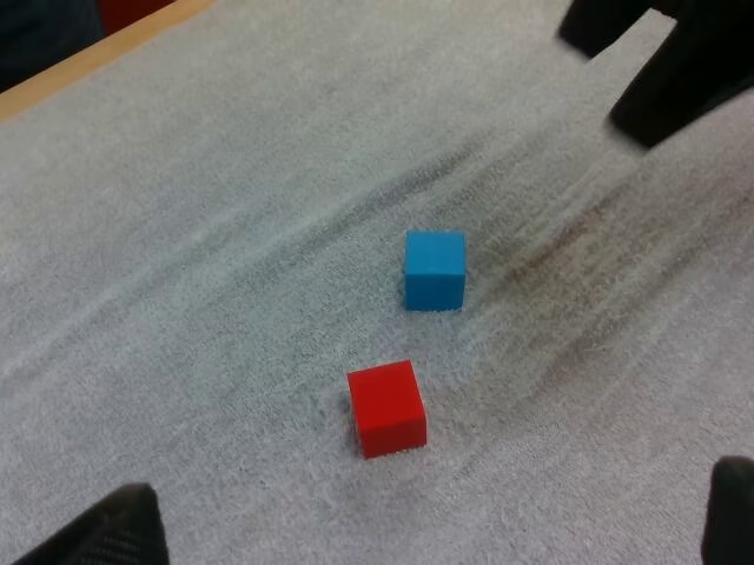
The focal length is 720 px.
The estimated width of the blue cube located at (435, 268) is 3.8 cm.
A string stretched from the red cube located at (388, 407) to the blue cube located at (435, 268) would measure 10.0 cm.
Seen from the camera, the blue cube located at (435, 268) lies at a depth of 44.7 cm.
